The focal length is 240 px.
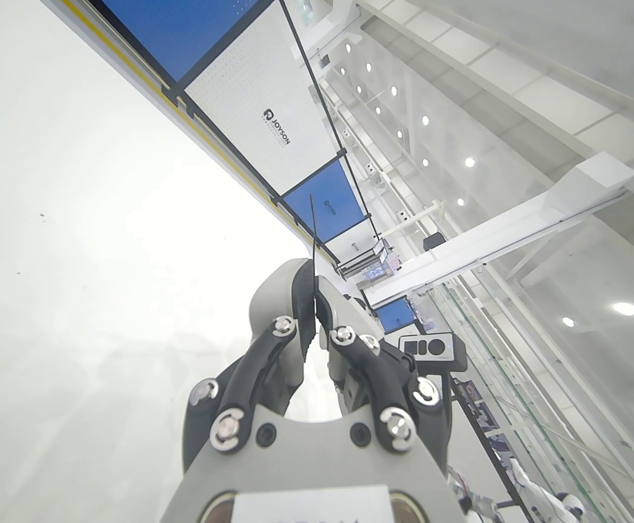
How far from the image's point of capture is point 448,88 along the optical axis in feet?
11.689

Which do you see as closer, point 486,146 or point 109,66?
point 109,66

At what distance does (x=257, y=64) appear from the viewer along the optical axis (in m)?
1.647

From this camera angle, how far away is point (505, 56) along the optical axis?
2.736 meters

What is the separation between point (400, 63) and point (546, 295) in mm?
4806

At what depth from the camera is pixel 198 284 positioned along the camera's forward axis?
0.859 ft

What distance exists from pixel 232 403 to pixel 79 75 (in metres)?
0.389

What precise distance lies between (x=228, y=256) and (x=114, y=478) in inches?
10.40

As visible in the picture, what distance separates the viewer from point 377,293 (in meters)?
4.106

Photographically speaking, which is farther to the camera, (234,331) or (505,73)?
(505,73)

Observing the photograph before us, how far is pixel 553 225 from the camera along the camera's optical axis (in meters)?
2.463

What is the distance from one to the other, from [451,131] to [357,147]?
2.254 meters

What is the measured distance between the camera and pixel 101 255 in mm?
180

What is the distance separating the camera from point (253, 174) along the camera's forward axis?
7.806ft

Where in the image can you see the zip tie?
[314,223]

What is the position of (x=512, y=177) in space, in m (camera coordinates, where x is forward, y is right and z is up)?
(3.152, 2.871, 1.381)

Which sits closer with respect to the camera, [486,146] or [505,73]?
[505,73]

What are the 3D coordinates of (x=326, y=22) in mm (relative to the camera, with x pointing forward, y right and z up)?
(4277, 293, 4923)
